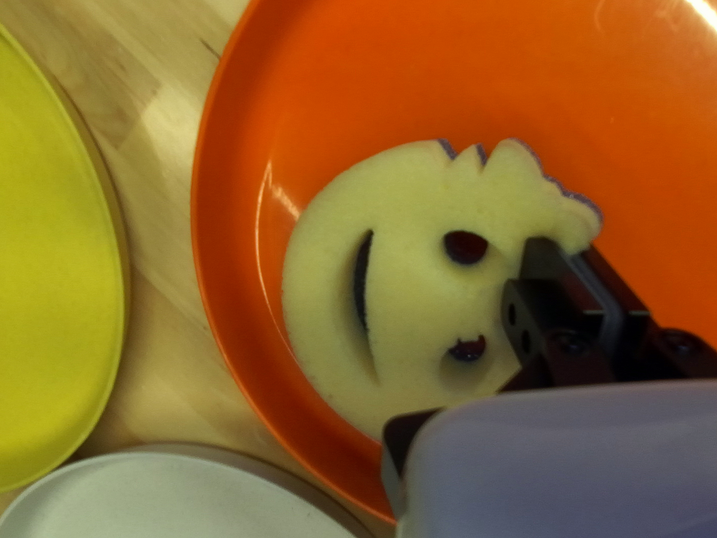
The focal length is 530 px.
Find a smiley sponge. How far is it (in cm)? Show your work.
Pixel: (412, 232)
Opposite edges: (320, 393), (530, 151)
Apparent size = √((530 − 320)² + (393 − 151)²) = 320 px
Actual size ≈ 10.5 cm
Distance = focal length × actual size / apparent size = 530 × 10.5 / 320 = 17.4 cm
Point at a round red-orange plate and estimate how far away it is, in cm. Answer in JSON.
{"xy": [657, 92], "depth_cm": 18.0}
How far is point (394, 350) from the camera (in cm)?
17.4
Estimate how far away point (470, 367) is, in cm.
17.0
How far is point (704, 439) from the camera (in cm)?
7.0
